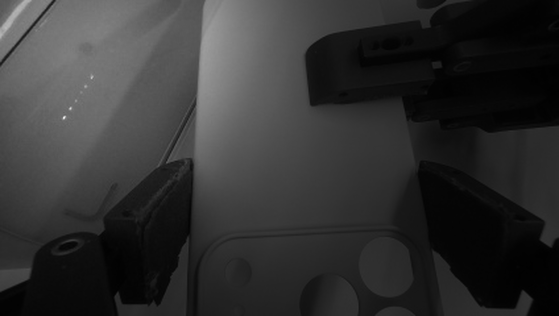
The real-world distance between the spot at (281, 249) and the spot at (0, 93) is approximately twenty centimetres.
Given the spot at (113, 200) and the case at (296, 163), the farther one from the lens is the spot at (113, 200).
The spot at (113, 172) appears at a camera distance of sixteen centimetres.
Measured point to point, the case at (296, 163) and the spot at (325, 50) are four centimetres apart.
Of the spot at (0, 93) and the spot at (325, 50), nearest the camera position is the spot at (325, 50).
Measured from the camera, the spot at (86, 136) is sixteen centimetres away.
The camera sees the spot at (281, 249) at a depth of eight centimetres.
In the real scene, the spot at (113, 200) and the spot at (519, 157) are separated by twenty-three centimetres, point to point.
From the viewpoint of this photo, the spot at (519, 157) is seventeen centimetres away.
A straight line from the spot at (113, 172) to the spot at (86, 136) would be three centimetres long.
